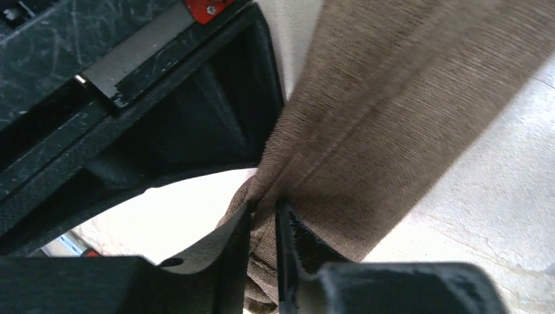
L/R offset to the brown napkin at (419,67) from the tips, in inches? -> Estimate: 2.5 in to the right.
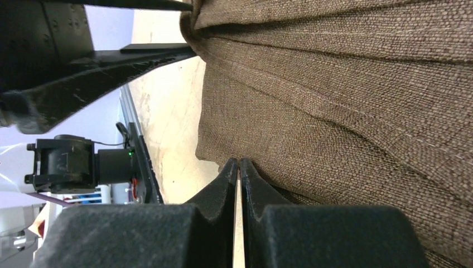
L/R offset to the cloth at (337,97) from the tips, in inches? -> Estimate: 1.7 in to the right.
